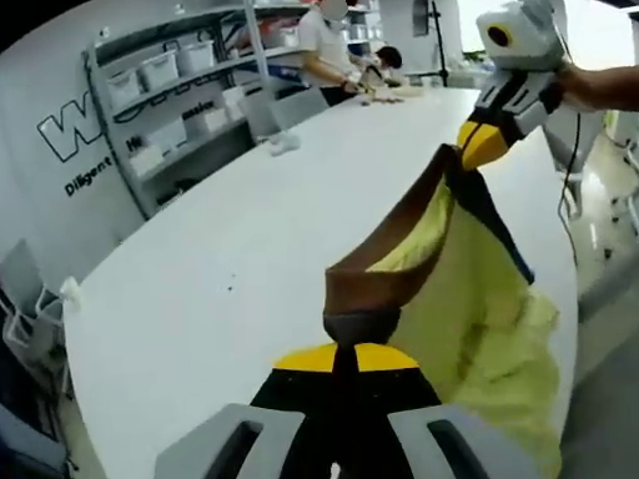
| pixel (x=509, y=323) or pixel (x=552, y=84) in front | Pixel (x=552, y=84) |
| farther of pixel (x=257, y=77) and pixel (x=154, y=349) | Pixel (x=257, y=77) |
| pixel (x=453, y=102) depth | 1184mm |
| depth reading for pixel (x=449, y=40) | 3729mm |
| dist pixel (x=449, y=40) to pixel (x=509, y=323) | 5833mm |
